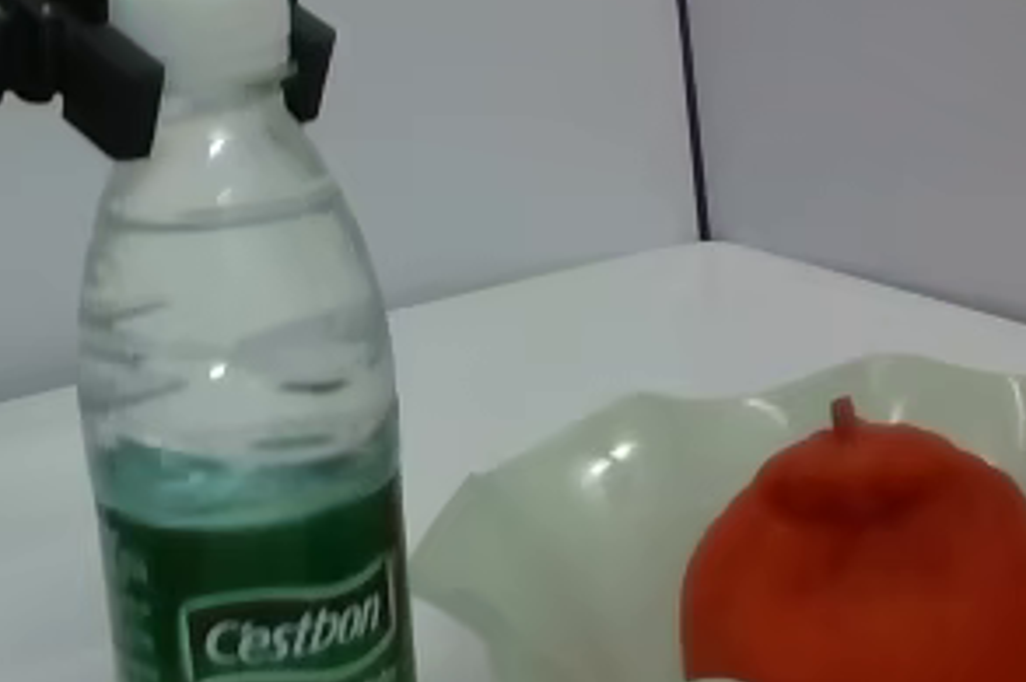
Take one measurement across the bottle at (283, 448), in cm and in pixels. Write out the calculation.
Real span ≈ 5.8 cm
Edge pixels: (92, 462), (396, 440)
Span in the image = sqrt((396 - 92)^2 + (462 - 440)^2) = 305 px
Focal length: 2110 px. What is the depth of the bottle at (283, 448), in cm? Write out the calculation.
Distance from the camera = focal length * real span / span in the image = 2110 * 5.8 / 305 = 40.1 cm
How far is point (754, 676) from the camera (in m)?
0.461
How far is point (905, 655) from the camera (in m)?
0.448
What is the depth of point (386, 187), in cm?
92.5
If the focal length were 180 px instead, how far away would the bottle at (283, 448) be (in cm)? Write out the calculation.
Distance from the camera = focal length * real span / span in the image = 180 * 5.8 / 305 = 3.4 cm
